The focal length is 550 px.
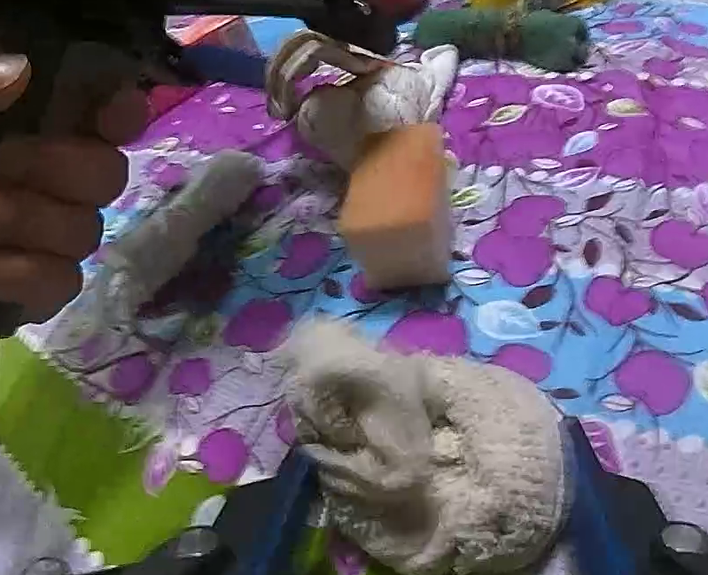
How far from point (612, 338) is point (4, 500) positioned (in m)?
0.229

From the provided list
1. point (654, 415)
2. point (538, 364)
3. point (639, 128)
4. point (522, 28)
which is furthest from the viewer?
point (522, 28)

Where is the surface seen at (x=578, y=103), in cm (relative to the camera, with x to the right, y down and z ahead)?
(9.5, -8.2, 21.3)

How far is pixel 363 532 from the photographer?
0.106m

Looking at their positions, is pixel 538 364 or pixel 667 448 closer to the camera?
pixel 667 448

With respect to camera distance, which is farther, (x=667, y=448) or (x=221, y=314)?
(x=221, y=314)

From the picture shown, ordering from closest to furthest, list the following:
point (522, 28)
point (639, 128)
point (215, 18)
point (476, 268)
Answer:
point (476, 268)
point (639, 128)
point (522, 28)
point (215, 18)

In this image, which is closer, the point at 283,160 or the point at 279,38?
the point at 283,160

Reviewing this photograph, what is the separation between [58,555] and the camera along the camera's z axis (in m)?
0.149

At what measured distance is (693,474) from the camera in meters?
0.103

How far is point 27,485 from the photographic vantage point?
175mm

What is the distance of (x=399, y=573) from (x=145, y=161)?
29.3 centimetres

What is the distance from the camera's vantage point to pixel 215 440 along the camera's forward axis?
159 mm

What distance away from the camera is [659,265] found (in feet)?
0.477

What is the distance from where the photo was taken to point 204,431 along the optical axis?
163 millimetres

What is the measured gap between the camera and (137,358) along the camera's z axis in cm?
19.8

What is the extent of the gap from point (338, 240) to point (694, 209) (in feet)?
0.418

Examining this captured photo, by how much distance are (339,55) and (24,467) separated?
0.671ft

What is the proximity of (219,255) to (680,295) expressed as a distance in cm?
17.2

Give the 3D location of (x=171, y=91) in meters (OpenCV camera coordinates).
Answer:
(-0.137, -0.142, 0.365)

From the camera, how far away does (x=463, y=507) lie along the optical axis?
9.6cm

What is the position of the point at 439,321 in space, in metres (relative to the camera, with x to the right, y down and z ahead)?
(0.026, 0.010, 0.161)

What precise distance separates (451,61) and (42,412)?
0.827 feet
